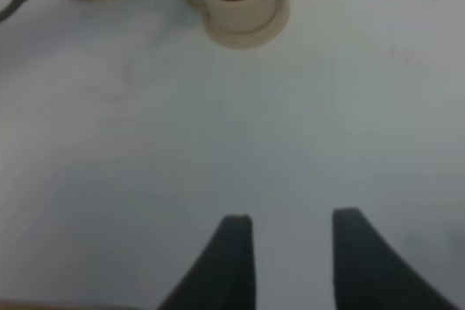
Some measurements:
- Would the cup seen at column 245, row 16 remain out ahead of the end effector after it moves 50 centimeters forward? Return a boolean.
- False
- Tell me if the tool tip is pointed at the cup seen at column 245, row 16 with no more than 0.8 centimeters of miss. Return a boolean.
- False
